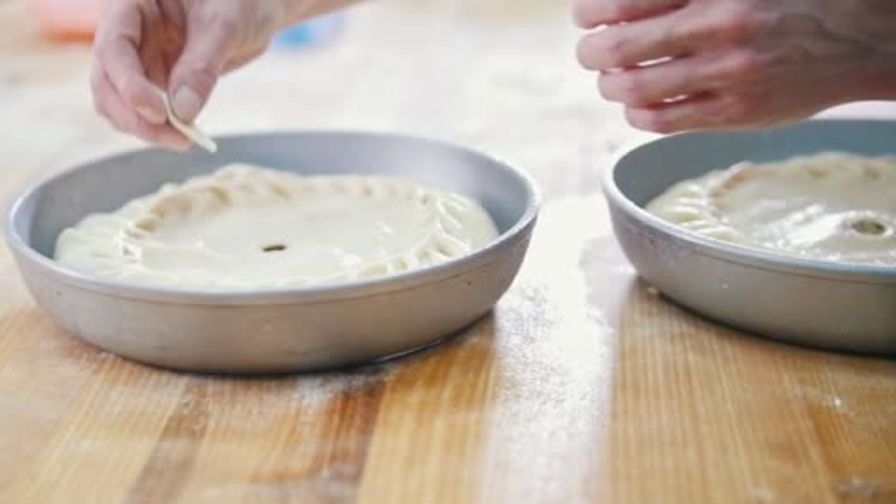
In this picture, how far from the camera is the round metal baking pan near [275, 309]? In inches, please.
30.1 in
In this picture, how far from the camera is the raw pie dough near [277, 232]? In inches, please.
36.0 in
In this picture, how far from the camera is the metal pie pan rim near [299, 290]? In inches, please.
29.9 in
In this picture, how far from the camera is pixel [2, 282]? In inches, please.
36.7 in
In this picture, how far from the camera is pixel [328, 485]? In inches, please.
28.6 in
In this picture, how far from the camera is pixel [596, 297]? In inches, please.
35.0 in
